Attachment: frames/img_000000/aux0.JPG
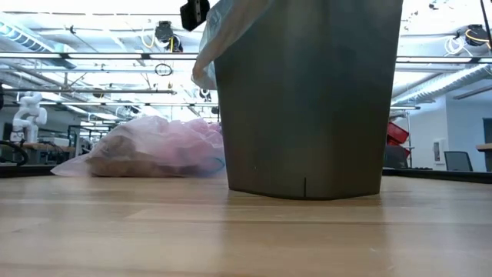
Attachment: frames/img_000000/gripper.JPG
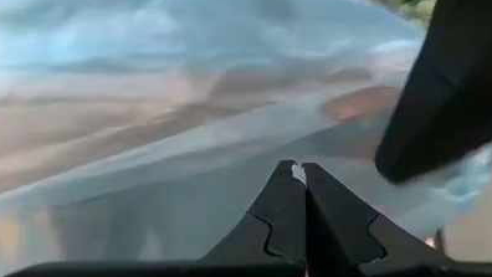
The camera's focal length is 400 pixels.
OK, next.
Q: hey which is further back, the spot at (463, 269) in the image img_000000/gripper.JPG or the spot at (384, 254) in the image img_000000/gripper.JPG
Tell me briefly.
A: the spot at (384, 254) in the image img_000000/gripper.JPG
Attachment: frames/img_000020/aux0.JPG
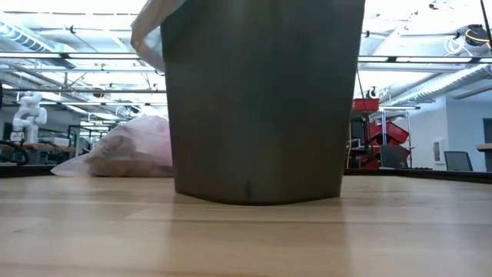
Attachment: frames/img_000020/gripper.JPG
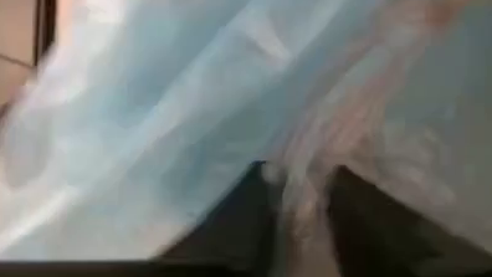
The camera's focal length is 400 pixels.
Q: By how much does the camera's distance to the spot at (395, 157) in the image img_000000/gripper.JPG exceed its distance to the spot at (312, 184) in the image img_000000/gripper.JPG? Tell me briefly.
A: The gap is 2.8 cm.
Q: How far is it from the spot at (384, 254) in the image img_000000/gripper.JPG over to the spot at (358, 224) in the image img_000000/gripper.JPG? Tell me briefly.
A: Just about 1.1 cm.
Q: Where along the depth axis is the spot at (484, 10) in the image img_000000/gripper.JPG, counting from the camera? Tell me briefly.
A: 9.5 cm.
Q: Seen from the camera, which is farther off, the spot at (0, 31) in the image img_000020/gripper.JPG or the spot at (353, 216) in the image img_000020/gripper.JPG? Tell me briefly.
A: The spot at (0, 31) in the image img_000020/gripper.JPG is farther.
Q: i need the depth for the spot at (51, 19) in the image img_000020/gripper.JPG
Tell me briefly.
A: I'd estimate 57.6 cm.
